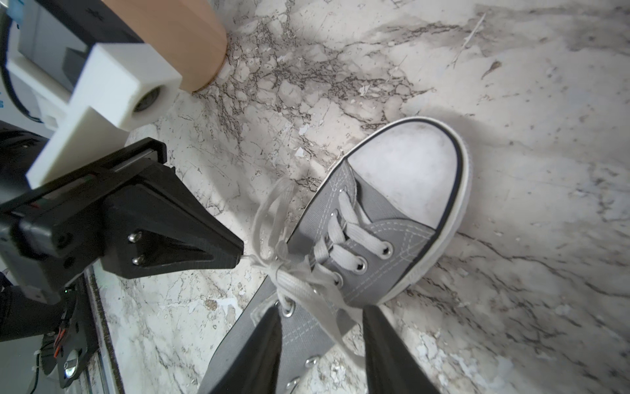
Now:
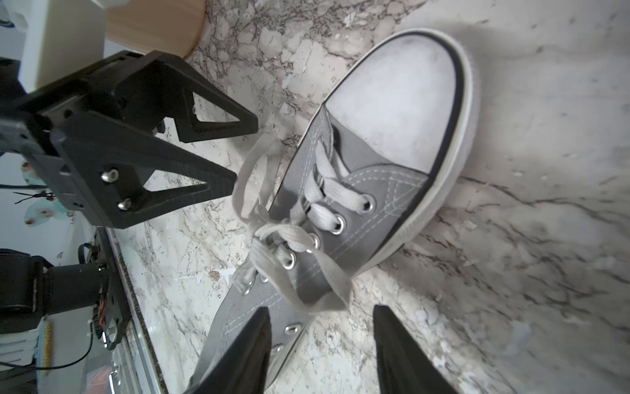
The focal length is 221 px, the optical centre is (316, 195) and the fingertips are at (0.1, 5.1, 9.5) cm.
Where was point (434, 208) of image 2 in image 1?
[436, 257]
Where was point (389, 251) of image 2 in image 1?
[398, 291]
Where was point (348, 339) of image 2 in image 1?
[353, 373]
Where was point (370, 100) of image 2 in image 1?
[391, 166]
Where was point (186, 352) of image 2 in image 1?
[167, 388]
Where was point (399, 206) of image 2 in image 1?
[412, 253]
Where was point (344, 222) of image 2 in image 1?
[366, 264]
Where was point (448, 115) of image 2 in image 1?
[452, 186]
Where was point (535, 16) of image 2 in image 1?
[507, 119]
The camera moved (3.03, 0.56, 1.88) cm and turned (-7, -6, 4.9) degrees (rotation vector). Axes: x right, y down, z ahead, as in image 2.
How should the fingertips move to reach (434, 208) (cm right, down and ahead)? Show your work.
Match in image 1: (436, 257)
Lens distortion: small
Corrected for the turn = (436, 257) rotated by (7, 6, -4.9) degrees = (468, 220)
Disparity in x = 468 − 434 = 34 px
Pixels from centre = 468 − 316 = 152 px
Depth = (focal length × move right − pixels from centre × move ahead) ÷ disparity = (221 × 3.03 − 152 × 1.88) ÷ 34 = (669.63 − 285.76) ÷ 34 = 383.87 ÷ 34 = 11.3 cm
Right of the camera = (x − centre x) × depth ÷ focal length = (434 − 316) × 11.3 ÷ 221 = 6.0 cm
Down from the camera = (y − centre y) × depth ÷ focal length = (208 − 195) × 11.3 ÷ 221 = 0.7 cm
Offset = (right, down, depth) − fingertips = (6.0, 0.7, 11.3) − (0.1, 5.1, 9.5) = (5.9, -4.4, 1.8) cm
Between the fingers? no
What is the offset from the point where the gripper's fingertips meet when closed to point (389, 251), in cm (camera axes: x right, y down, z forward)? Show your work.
Match in image 1: (398, 291)
Lens distortion: small
Corrected for the turn = (398, 291) rotated by (7, 6, -4.9) degrees = (428, 256)
Disparity in x = 428 − 389 = 39 px
Pixels from centre = 428 − 316 = 112 px
Depth = (focal length × move right − pixels from centre × move ahead) ÷ disparity = (221 × 3.03 − 112 × 1.88) ÷ 39 = (669.63 − 210.56) ÷ 39 = 459.07 ÷ 39 = 11.8 cm
Right of the camera ≈ 3.9 cm
Down from the camera ≈ 2.8 cm
Offset = (right, down, depth) − fingertips = (3.9, 2.8, 11.8) − (0.1, 5.1, 9.5) = (3.8, -2.3, 2.3) cm
Between the fingers? no
